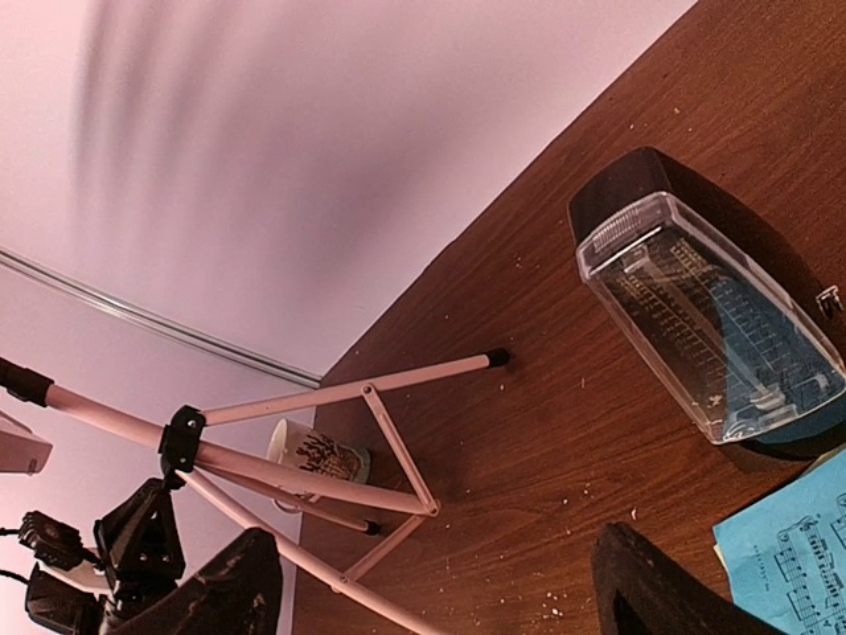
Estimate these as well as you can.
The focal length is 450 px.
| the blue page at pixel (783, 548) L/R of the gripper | right |
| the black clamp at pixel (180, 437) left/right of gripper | left |
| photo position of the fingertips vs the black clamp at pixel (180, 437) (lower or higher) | lower |
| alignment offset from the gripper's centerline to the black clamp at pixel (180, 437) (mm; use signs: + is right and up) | -196, -122 |
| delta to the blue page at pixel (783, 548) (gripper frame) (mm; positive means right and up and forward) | 196, -101, 43 |
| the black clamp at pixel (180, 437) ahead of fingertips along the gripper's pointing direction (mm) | 179 |
